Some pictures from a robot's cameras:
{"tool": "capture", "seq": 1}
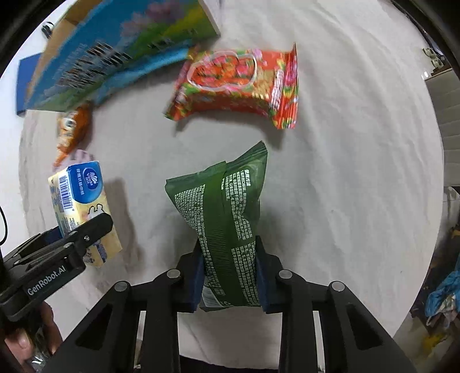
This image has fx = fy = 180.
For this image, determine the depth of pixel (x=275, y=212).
about 13.9 cm
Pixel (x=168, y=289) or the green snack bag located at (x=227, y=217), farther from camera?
the green snack bag located at (x=227, y=217)
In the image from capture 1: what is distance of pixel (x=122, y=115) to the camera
about 17.1 cm
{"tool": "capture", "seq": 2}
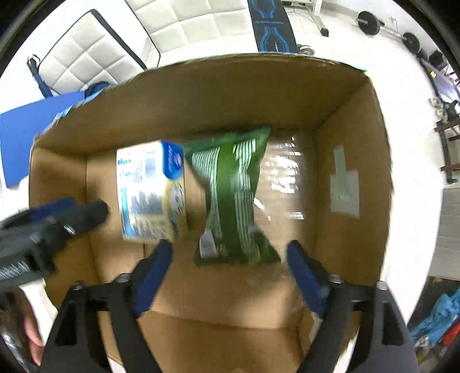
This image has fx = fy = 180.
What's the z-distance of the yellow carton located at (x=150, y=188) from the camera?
about 14.7 cm
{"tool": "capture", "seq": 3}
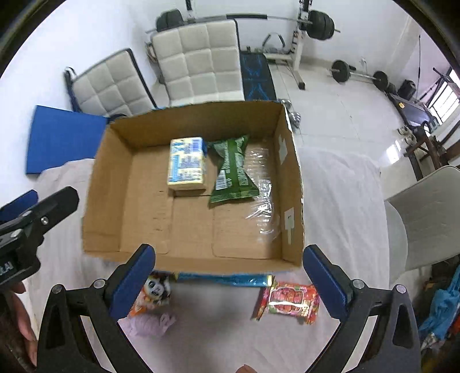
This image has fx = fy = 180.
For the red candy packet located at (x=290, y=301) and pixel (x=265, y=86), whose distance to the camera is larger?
pixel (x=265, y=86)
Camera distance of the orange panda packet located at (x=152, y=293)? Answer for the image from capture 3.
about 24.9 cm
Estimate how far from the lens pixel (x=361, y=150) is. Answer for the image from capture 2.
about 8.3 cm
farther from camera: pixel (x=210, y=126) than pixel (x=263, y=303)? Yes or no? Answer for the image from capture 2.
no
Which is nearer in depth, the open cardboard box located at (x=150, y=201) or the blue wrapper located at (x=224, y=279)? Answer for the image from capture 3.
the blue wrapper
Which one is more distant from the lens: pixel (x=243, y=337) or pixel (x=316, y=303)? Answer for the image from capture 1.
pixel (x=243, y=337)
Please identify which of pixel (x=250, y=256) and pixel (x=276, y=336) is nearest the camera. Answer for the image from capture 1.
pixel (x=250, y=256)
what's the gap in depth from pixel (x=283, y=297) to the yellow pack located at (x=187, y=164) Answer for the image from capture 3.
about 5.7 cm
